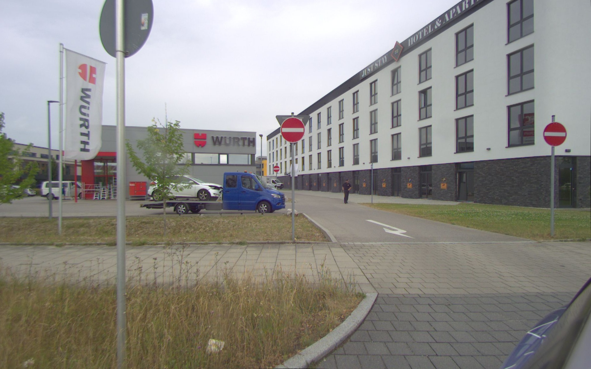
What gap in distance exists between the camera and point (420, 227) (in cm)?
923

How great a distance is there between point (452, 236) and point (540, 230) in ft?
9.14

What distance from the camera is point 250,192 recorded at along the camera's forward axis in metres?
16.3

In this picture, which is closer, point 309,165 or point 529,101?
point 529,101

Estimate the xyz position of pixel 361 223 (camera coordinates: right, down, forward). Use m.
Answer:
(2.40, 1.39, 10.43)

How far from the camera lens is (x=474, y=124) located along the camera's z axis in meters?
22.3

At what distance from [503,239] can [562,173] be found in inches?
569

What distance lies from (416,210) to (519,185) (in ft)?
27.7

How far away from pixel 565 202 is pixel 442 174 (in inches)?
300

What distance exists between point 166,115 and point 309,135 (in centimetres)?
4359

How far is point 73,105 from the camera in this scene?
450 inches

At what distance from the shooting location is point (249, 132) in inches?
1240

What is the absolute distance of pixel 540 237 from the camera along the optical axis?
23.8 feet

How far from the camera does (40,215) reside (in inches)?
646

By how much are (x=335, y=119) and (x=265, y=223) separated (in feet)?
115

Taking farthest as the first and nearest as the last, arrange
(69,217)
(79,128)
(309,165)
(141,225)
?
(309,165)
(69,217)
(141,225)
(79,128)

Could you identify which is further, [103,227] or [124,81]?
[103,227]

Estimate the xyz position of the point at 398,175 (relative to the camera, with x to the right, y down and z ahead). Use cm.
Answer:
(1001, -53, 2864)

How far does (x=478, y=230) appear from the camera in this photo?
8432mm

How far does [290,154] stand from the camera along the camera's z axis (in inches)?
2616

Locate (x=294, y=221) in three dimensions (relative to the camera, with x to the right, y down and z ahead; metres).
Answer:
(0.12, 1.43, 11.21)

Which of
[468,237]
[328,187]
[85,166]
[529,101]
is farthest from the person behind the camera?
[328,187]

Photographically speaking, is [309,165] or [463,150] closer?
[463,150]
